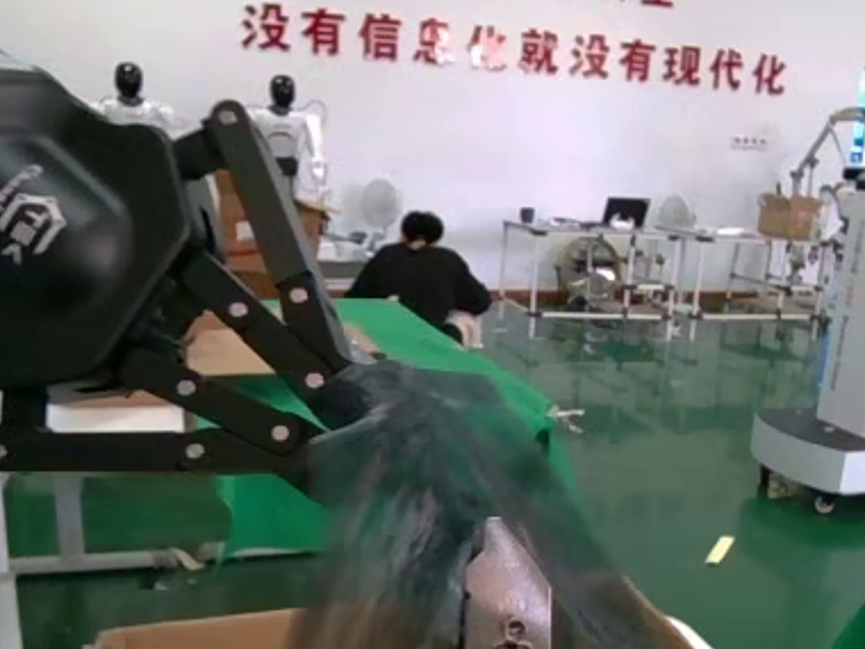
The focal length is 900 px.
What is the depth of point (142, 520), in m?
2.76
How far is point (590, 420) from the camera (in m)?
3.90
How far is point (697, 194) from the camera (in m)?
5.93
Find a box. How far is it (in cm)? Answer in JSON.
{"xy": [788, 219], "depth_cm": 560.3}
